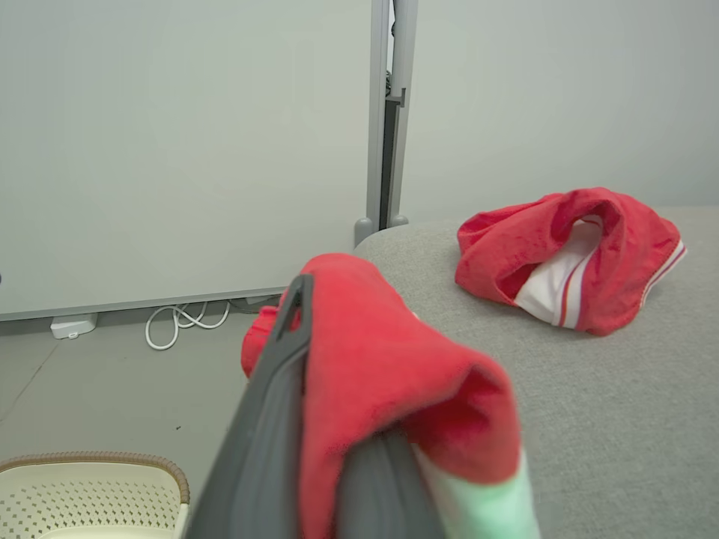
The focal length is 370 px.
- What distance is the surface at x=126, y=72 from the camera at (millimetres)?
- 561 millimetres from the camera.
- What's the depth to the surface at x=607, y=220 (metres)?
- The camera is 0.280 metres from the surface at x=607, y=220.
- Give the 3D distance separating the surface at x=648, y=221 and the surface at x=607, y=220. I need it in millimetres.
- It comes to 61 millimetres.
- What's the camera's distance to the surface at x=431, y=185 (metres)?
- Depth: 0.788 metres.
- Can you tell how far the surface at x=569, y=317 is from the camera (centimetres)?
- 29.6 centimetres, roughly.
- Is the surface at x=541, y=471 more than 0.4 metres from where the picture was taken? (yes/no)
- No
